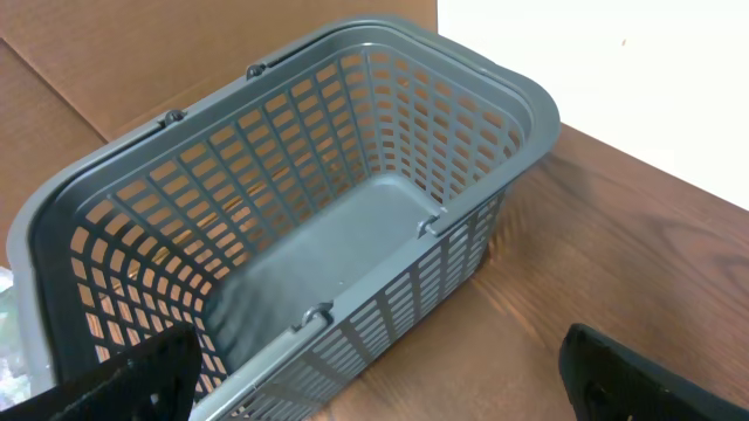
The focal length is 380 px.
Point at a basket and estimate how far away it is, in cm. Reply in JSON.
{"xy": [514, 87], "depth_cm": 33.7}
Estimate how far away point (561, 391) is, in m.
0.437
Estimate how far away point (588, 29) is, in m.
0.544
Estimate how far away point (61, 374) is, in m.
0.237
